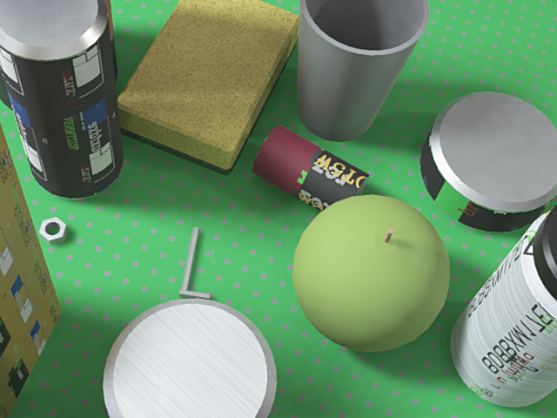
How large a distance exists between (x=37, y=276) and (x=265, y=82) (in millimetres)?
186

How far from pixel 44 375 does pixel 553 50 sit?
39.7cm

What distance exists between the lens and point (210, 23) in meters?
0.521

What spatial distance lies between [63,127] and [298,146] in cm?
13.3

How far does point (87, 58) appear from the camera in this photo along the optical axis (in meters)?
0.384

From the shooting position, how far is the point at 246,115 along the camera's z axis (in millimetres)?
492

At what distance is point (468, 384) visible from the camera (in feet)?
1.475

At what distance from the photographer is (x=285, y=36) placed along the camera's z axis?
1.717ft

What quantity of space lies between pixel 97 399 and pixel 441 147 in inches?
9.36

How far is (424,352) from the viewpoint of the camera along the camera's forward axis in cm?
46.4

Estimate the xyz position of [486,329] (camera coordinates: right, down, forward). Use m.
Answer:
(0.102, 0.059, 0.408)

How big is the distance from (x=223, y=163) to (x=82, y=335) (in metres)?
0.126

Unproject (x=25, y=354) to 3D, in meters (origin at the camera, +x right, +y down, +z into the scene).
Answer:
(-0.124, 0.072, 0.418)

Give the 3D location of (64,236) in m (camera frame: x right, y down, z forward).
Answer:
(-0.119, 0.015, 0.474)

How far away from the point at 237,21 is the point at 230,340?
10.19 inches

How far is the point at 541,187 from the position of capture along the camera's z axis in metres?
0.483

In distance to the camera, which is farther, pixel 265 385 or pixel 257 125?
pixel 257 125

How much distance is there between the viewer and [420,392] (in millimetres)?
453

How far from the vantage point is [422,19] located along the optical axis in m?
0.452
